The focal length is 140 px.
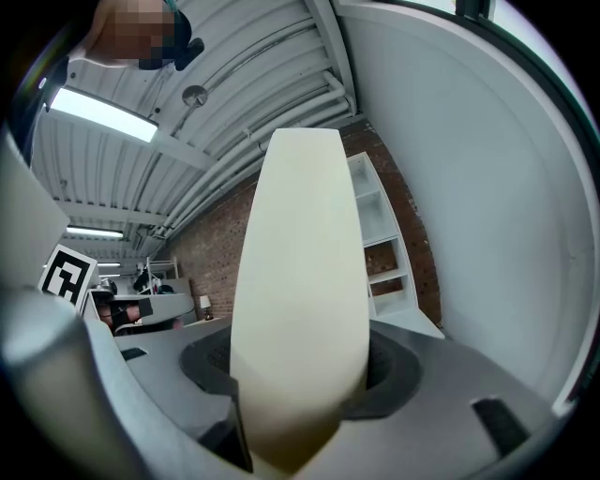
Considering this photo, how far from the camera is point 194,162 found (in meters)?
1.44

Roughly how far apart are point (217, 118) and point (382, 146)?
5.994 ft

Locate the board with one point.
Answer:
[300, 299]

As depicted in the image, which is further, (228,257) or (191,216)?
(191,216)

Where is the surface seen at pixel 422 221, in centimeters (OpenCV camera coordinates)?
(106.5, -16.4, 100.9)

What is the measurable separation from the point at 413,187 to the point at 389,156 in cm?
42.9

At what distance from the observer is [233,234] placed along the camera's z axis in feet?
5.97

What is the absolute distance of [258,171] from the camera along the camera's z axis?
175.3 cm

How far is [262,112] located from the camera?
1289 mm

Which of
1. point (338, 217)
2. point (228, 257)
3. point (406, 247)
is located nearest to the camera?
point (338, 217)

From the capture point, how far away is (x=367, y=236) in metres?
1.12

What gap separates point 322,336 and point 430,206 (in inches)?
50.73

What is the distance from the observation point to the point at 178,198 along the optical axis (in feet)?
6.94

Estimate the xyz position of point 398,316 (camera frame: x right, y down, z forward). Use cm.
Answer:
(63.2, 48.8, 73.7)

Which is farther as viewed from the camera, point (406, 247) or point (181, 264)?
point (181, 264)

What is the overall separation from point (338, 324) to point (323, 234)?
44mm

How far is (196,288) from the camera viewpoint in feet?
7.10

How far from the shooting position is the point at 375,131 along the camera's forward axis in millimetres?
1205
